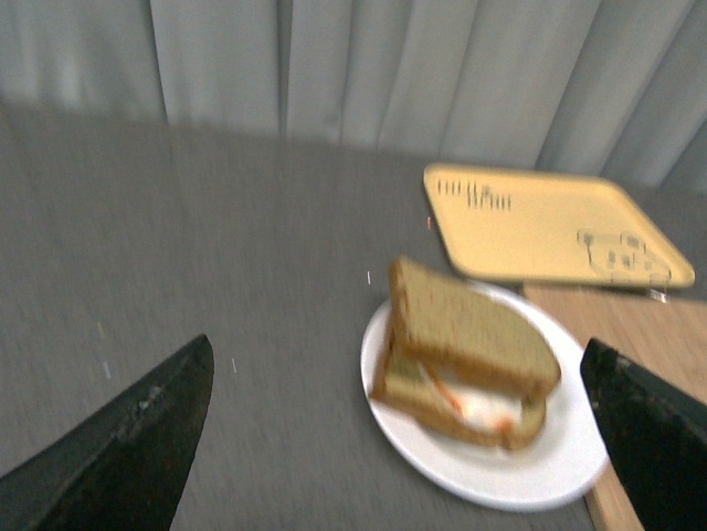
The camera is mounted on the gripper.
distance from camera to the tray located at (531, 238): 564 millimeters.
the point at (259, 397) depth estimate: 345 millimeters.
estimated depth of the point at (544, 260): 531 millimeters.
spatial distance the tray located at (531, 238) to the point at (538, 302): 136 millimeters.
camera depth of the point at (639, 335): 443 millimeters.
